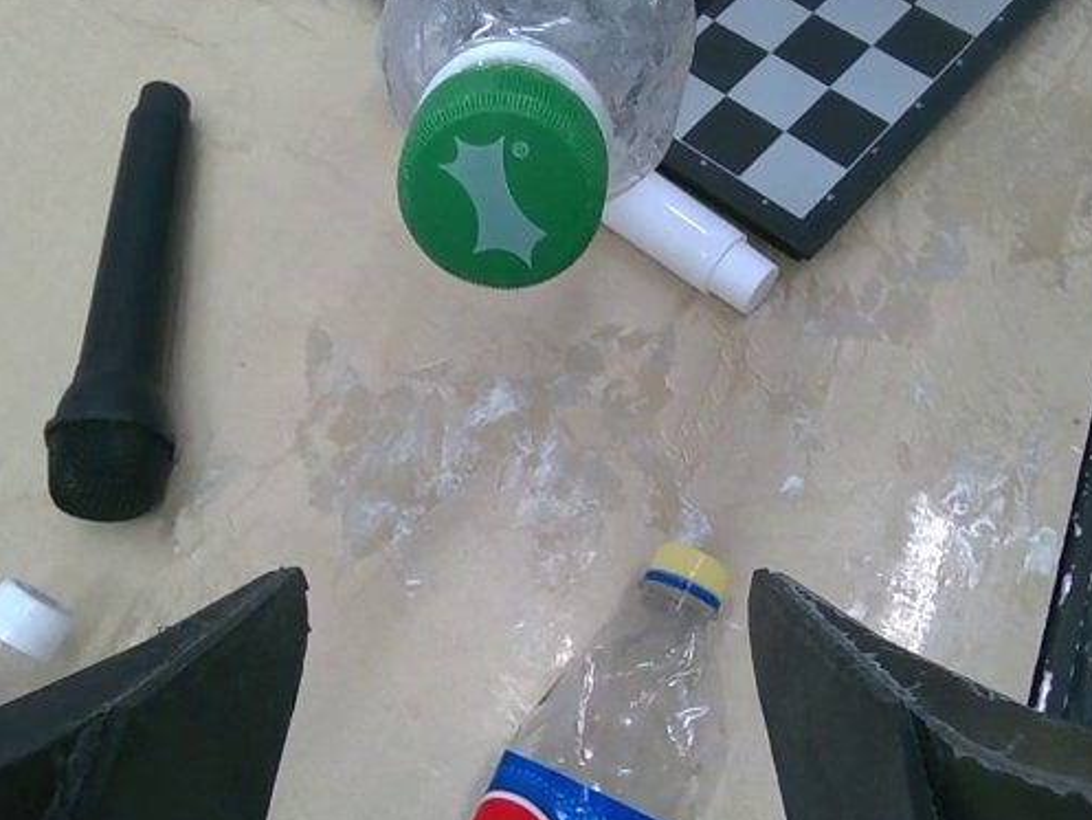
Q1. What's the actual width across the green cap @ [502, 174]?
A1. That'd be about 1.1 inches.

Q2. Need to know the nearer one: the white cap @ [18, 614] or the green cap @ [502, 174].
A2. The green cap is nearer.

